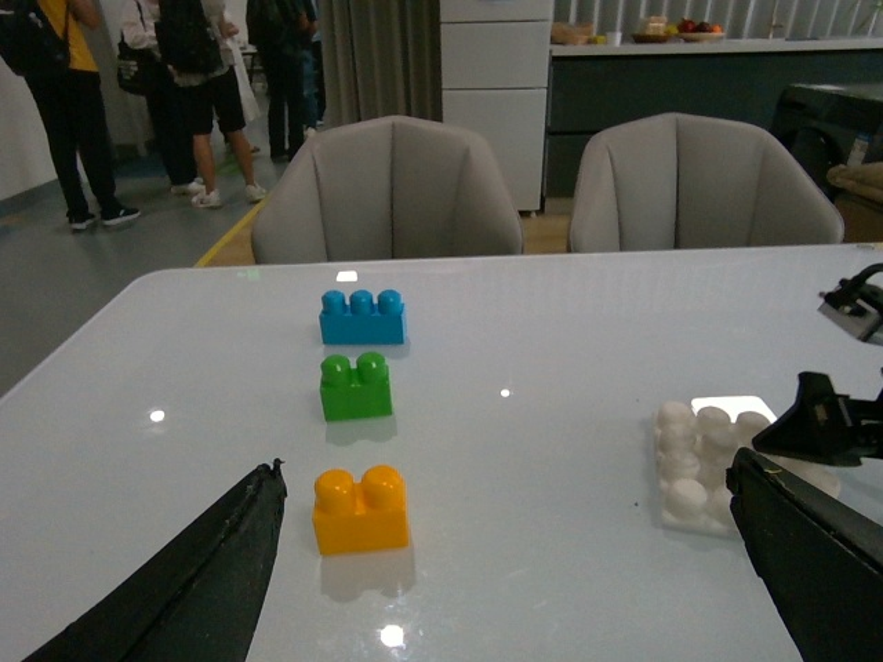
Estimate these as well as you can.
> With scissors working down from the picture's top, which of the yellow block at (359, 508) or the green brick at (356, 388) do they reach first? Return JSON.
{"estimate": "the green brick"}
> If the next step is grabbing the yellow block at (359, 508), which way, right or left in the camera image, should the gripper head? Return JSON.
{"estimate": "left"}
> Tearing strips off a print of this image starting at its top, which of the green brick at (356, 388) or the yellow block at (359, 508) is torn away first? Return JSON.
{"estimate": "the green brick"}
